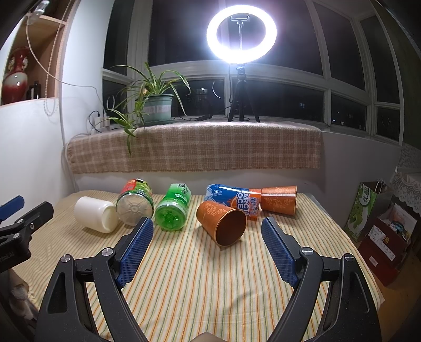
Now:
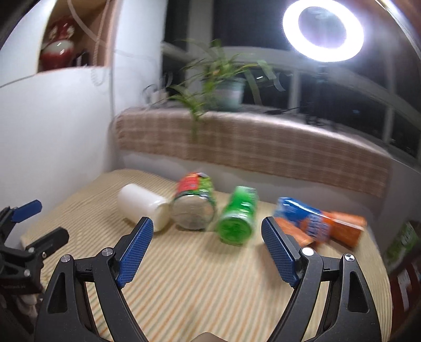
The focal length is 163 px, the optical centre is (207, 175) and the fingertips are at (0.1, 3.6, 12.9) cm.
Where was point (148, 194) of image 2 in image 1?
[97, 200]
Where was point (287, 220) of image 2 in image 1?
[217, 202]
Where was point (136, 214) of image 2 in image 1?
[92, 220]
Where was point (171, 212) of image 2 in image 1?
[117, 213]
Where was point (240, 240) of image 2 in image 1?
[177, 227]
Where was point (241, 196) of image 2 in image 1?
[174, 190]
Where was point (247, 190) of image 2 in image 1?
[179, 185]
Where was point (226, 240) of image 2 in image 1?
[166, 228]
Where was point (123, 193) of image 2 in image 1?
[77, 204]
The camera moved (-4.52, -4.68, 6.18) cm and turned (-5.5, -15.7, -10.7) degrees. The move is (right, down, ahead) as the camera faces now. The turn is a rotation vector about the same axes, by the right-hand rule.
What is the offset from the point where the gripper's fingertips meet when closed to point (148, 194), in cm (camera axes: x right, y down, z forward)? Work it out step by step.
Same point in image 1: (97, 200)
Lens distortion: large, but it has little effect on this depth
Corrected for the turn = (97, 200) rotated by (5.5, 15.7, 10.7) degrees = (152, 168)
Shift in y = 168 − 194 = -26 px
Pixels from centre = 168 − 175 = -7 px
Depth = (focal length × move down − pixels from centre × move ahead) / shift = (163 × (-4.68) − (-7) × 6.18) / (-26) = (-762.84 − (-43.26)) / (-26) = -719.58 / (-26) = 27.7 cm
Right of the camera ≈ -10.6 cm
Down from the camera ≈ 3.4 cm
From the fingertips = (right, down, depth) − fingertips = (-10.6, 3.4, 27.7) − (0.1, 3.6, 12.9) = (-10.7, -0.2, 14.8) cm
Is that point where the fingertips would close? no
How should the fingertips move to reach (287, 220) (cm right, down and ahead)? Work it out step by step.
Same point in image 1: (217, 202)
Lens distortion: too large to triangulate
Depth ≈ 26.7 cm
Right of the camera ≈ 14.9 cm
Down from the camera ≈ 8.4 cm
From the fingertips = (right, down, depth) − fingertips = (14.9, 8.4, 26.7) − (0.1, 3.6, 12.9) = (14.8, 4.8, 13.8) cm
Is that point where the fingertips would close? no
